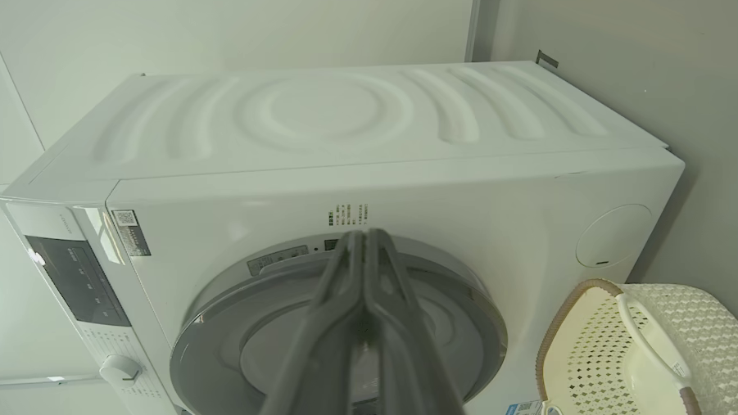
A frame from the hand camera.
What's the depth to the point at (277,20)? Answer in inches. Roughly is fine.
about 35 in
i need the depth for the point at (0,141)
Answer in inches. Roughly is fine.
about 35 in
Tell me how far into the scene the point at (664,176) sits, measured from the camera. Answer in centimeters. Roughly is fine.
about 43 cm
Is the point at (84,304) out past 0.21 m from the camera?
yes
